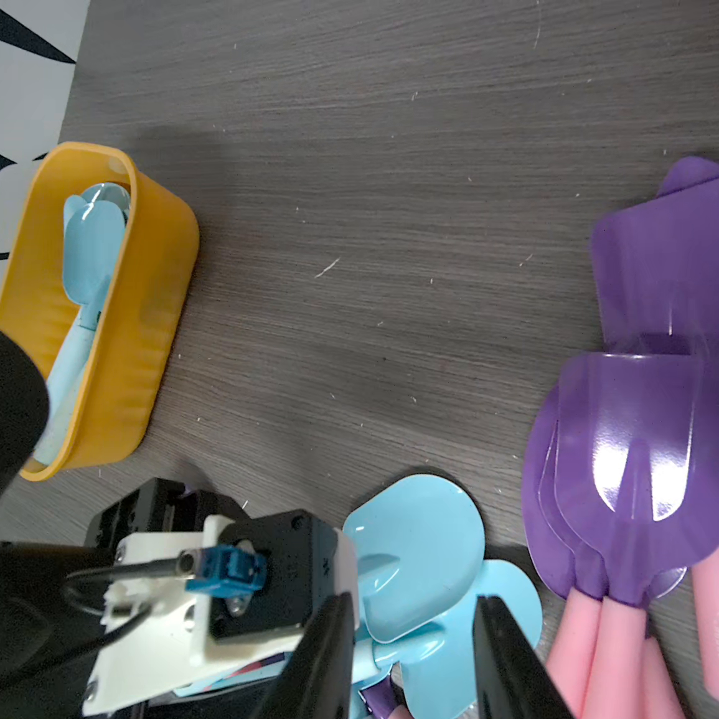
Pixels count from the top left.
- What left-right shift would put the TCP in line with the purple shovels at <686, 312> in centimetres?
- 11.5 cm to the right
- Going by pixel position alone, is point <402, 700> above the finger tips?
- no
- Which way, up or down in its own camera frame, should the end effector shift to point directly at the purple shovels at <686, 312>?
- up
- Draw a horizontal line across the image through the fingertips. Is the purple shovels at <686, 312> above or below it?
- above
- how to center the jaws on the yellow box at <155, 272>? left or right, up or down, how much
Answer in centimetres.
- 20.4 cm to the left, then 1.1 cm up
